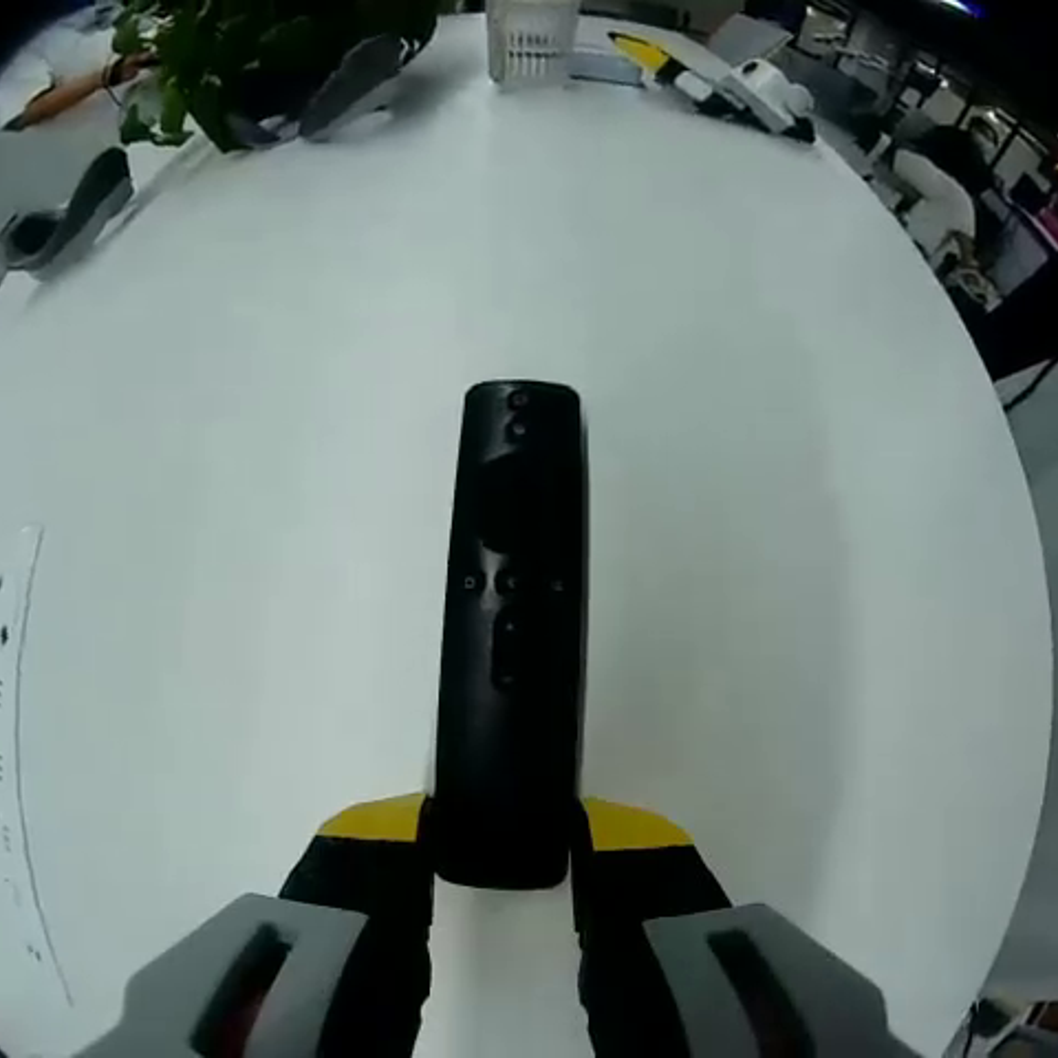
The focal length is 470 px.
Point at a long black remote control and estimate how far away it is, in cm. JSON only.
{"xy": [499, 821], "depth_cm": 10.2}
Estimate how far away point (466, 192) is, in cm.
19.3
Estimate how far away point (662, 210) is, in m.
0.191
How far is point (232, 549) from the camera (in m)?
0.143
